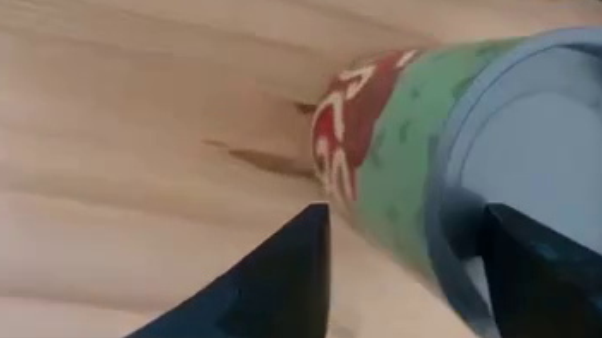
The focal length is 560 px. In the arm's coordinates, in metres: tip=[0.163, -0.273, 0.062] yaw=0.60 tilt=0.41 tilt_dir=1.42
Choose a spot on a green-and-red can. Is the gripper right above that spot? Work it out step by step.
Green-and-red can: at (505, 167)
Where the gripper would land: (414, 224)
Error right in the picture ≈ 0.017 m
Error up in the picture ≈ 0.011 m
Picture right, in the arm's axes = (cos(yaw), sin(yaw)) = (cos(0.60), sin(0.60)) = (0.825, 0.565)
Picture up, in the arm's axes = (-sin(yaw), cos(yaw)) = (-0.565, 0.825)
Move = error right × picture right + error up × picture up = 0.017 × (0.825, 0.565) + 0.011 × (-0.565, 0.825) = (0.008, 0.019) m
Goal = tip + move = (0.163, -0.273) + (0.008, 0.019) = (0.171, -0.254) m
Distance to move = √(0.008² + 0.019²) = 0.021 m
Lined up (within 0.02 m)? 0.021 ≥ 0.02, so no
